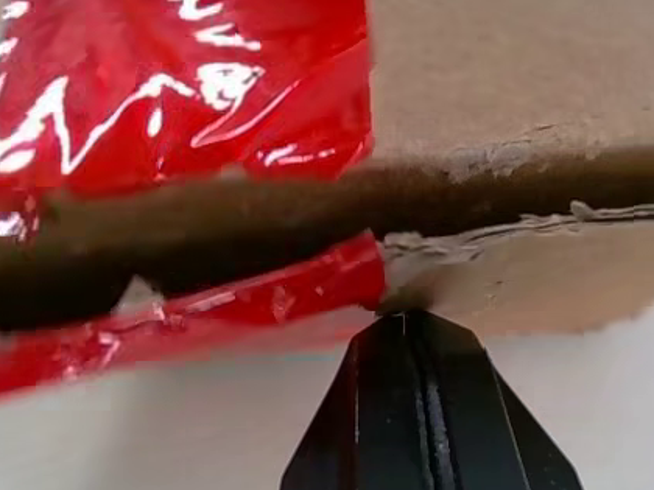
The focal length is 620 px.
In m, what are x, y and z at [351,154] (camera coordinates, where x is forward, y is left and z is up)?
(0.069, -0.003, 0.010)

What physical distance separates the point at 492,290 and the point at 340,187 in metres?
0.03

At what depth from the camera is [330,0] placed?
0.08 m

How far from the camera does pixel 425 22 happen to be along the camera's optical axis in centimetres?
8.0

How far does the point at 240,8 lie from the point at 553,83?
1.60 inches

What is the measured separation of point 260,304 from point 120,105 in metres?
0.03

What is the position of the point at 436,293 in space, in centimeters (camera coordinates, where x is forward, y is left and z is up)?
(8.5, -1.5, -0.7)

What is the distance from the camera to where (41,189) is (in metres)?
0.07

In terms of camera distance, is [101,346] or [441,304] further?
[441,304]

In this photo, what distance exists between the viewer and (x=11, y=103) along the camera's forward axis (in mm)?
77

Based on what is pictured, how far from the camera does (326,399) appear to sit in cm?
7.1

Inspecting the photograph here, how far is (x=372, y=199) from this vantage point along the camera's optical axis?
0.07 meters

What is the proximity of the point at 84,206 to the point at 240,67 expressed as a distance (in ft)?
0.08

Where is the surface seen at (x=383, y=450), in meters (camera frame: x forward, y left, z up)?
(0.061, -0.006, -0.021)

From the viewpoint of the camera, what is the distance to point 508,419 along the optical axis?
6.5 cm

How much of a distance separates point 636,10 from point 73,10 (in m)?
0.07

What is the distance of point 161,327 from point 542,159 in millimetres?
49

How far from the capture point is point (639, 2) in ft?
0.28

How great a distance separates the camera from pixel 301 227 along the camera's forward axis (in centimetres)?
7.7
